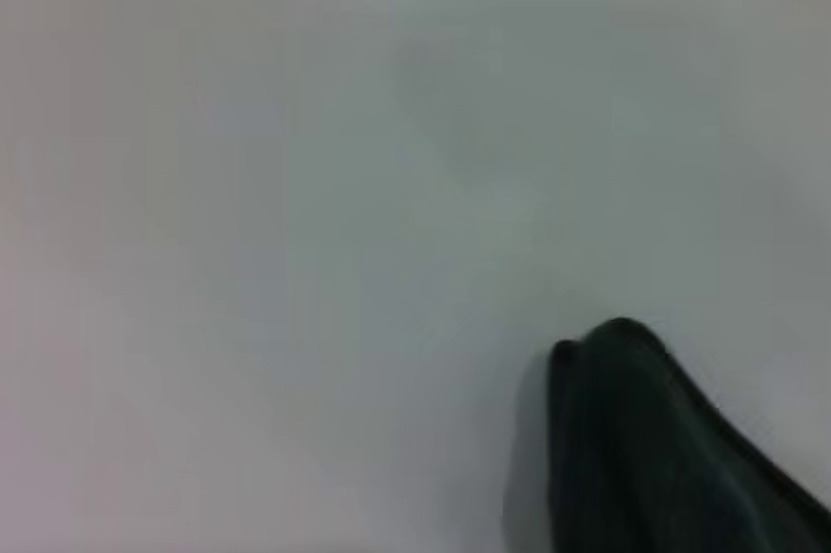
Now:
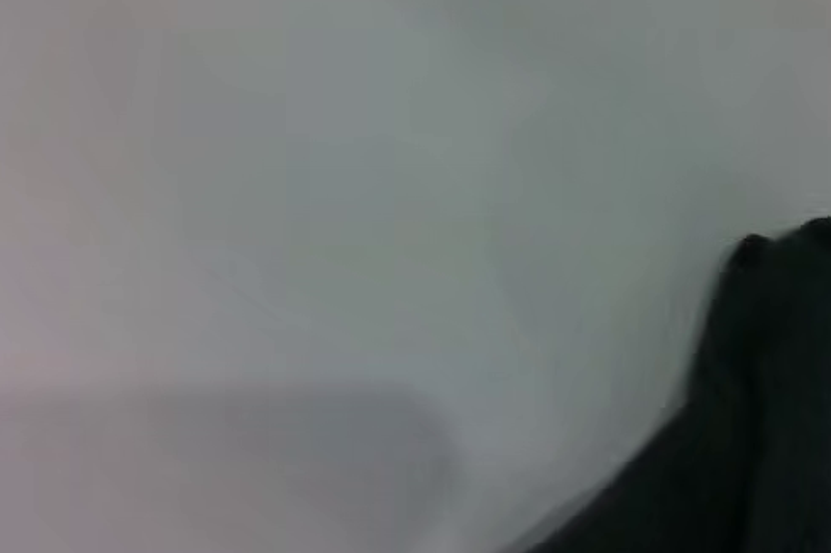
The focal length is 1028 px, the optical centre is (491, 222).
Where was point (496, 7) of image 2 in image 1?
[610, 51]
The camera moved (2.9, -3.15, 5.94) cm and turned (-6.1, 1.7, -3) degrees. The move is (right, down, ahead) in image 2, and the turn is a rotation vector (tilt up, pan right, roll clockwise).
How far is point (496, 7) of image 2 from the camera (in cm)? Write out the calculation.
Match in image 1: (610, 51)
Lens distortion: small
Without the rotation = (610, 51) rotated by (6.1, -1.7, 3) degrees = (593, -57)
Disparity in x = 593 - 496 = 97 px
Pixels from centre = 593 - 491 = 102 px
Depth = (focal length × move right - pixels from centre × move ahead) / disparity = (1028 × 2.9 - 102 × 5.94) / 97 = (2981.2 - 605.88) / 97 = 2375.32 / 97 = 24.5 cm
